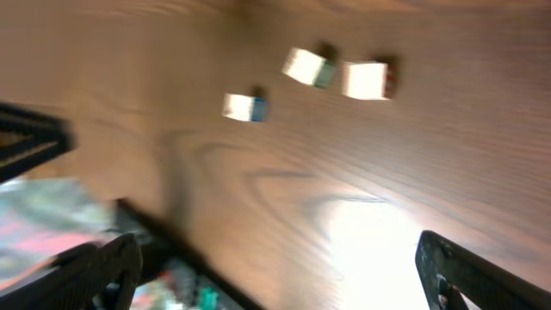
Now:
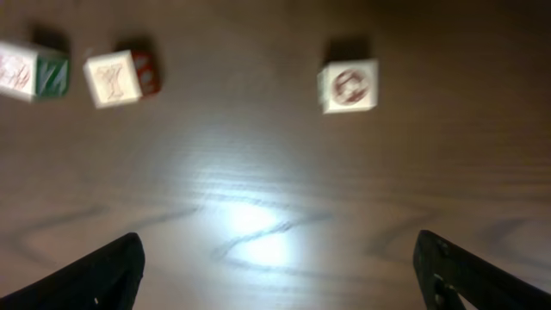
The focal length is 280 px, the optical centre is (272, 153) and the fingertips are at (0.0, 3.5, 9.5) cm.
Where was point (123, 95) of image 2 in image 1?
[366, 95]
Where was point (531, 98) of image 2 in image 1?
out of view
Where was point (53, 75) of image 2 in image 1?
[323, 75]
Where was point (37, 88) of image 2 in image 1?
[313, 81]
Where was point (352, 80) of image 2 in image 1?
out of view
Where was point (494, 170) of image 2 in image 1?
out of view
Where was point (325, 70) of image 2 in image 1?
out of view
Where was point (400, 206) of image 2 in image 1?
out of view
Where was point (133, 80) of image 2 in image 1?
[380, 83]
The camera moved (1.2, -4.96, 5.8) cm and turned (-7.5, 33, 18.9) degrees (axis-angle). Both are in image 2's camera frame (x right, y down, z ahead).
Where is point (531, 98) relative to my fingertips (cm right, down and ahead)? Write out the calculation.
Match in image 1: out of view, so can't triangulate
Depth: about 20.0 cm
Right of the camera: about 18.7 cm
Down from the camera: about -4.0 cm
Offset = (right, down, depth) - fingertips = (18.7, -4.0, 20.0) - (0.0, 3.5, 9.5) = (18.7, -7.5, 10.5) cm
Is that point where the fingertips would close? no
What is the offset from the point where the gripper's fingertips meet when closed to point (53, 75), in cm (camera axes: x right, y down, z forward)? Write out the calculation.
Match in image 1: (323, 75)
Lens distortion: small
Without the rotation = (323, 75) rotated by (7.5, -33, -18.9) degrees = (115, 39)
Parallax in x = 115 - 53 = 62 px
Pixels from centre = 115 - 272 = -157 px
Depth = (focal length * move right - pixels from centre * move ahead) / parallax = (280 * 1.2 - (-157) * 5.8) / 62 = (336 - (-910.6)) / 62 = 1246.6 / 62 = 20.1 cm
Right of the camera: about -15.9 cm
Down from the camera: about -5.7 cm
Offset = (right, down, depth) - fingertips = (-15.9, -5.7, 20.1) - (0.0, 3.5, 9.5) = (-15.9, -9.2, 10.6) cm
Is that point where the fingertips would close? no
